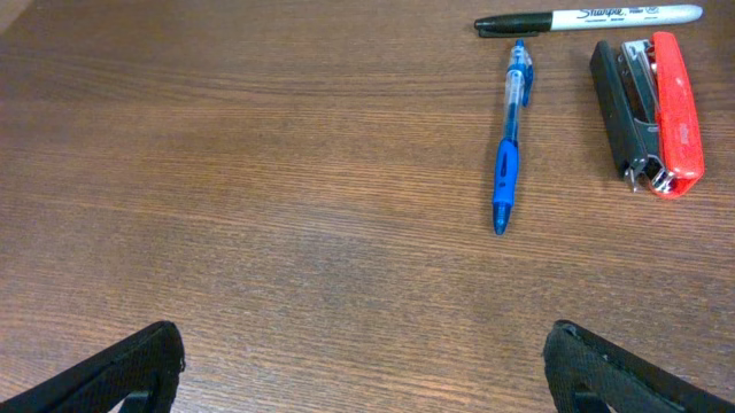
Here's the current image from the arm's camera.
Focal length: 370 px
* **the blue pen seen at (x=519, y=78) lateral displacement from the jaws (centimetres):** right by 9
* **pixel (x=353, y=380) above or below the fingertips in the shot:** below
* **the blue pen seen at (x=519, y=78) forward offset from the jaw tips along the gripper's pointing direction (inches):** 7
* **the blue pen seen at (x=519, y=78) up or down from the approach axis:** up
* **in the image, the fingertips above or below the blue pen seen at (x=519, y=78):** below
